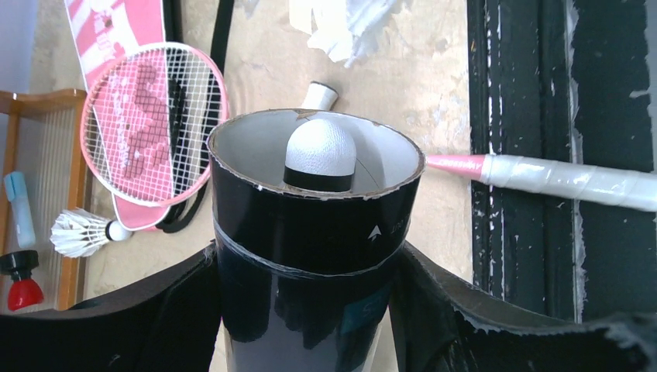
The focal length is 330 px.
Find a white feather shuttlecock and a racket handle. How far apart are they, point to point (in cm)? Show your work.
White feather shuttlecock: pixel (83, 230), depth ≈ 41.6 cm
Racket handle: pixel (320, 98), depth ≈ 33.1 cm
Offset in the image plane ≈ 33.4 cm
Depth offset = 41.6 - 33.1 = 8.5 cm
Total distance = √(offset in the image plane² + depth offset²) = √(33.4² + 8.5²) = 34.5 cm
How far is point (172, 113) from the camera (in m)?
0.400
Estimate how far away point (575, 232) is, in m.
0.257
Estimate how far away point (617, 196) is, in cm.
23.0
